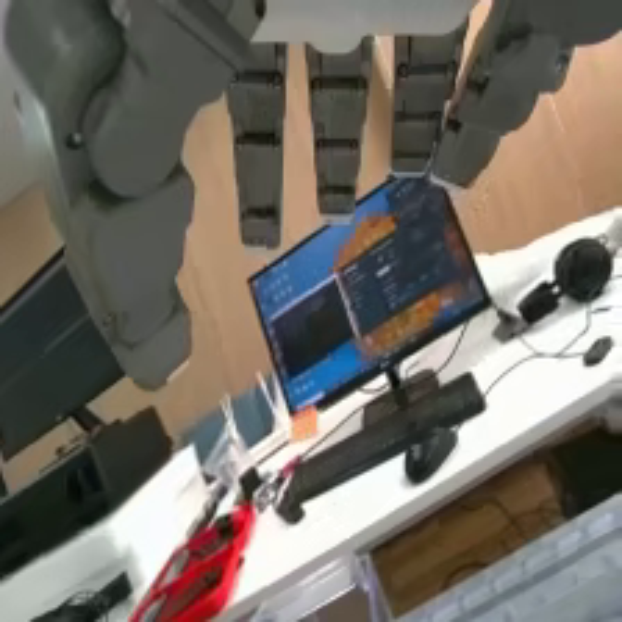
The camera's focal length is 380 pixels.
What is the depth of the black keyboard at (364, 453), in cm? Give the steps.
True span ≈ 42.4 cm
Endpoints: (278, 505), (476, 387)
Span in pixels = √((476 - 278)² + (505 - 387)²) = 230 px
Depth = focal length × true span / span in pixels = 380 × 42.4 / 230 = 70.1 cm
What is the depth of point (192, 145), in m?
2.74
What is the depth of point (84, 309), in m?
1.01
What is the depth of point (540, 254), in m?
0.95
